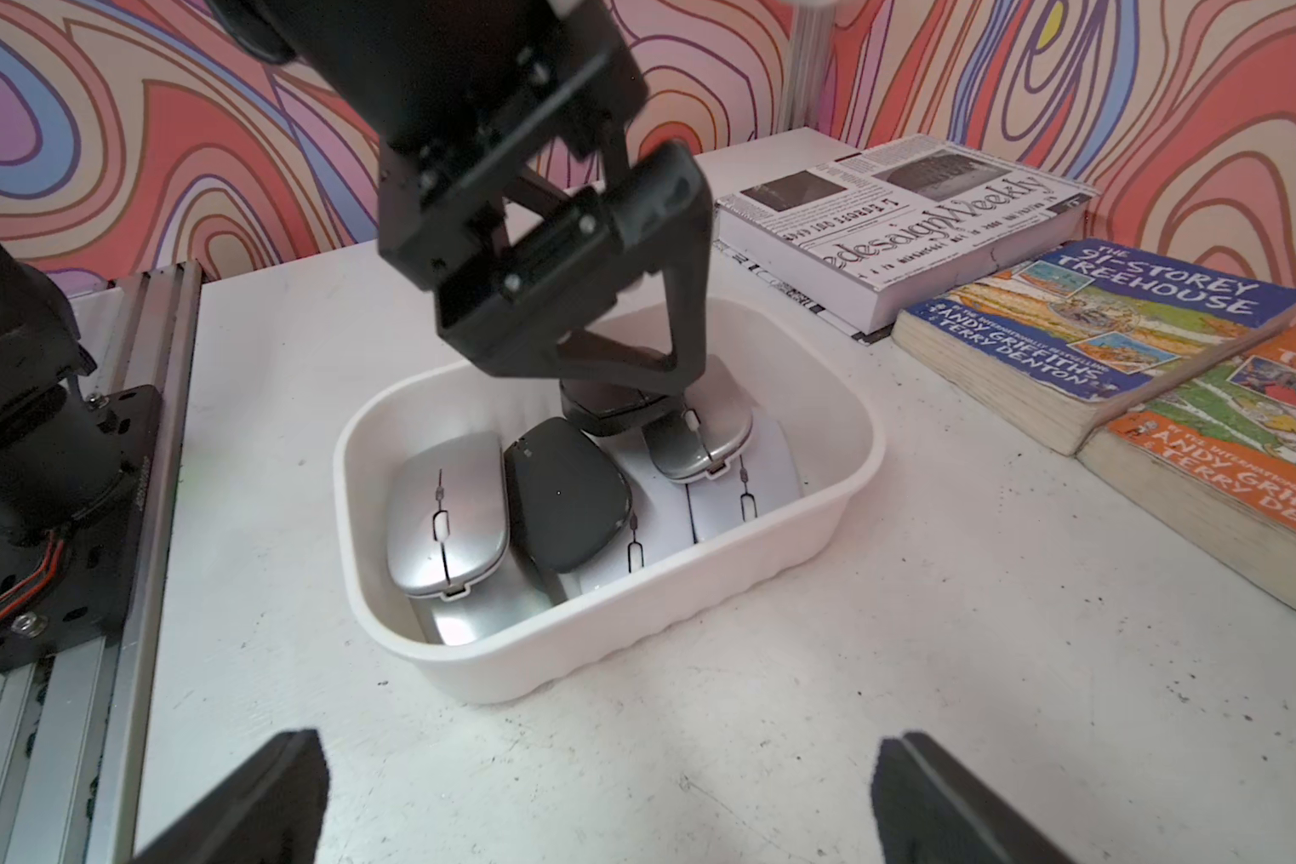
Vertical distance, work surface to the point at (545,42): 22.0 cm
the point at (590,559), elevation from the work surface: 2.4 cm
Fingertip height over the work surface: 14.7 cm
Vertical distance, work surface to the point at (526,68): 21.6 cm
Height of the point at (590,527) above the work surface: 3.4 cm
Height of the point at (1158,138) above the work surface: 7.4 cm
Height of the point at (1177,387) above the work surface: 2.6 cm
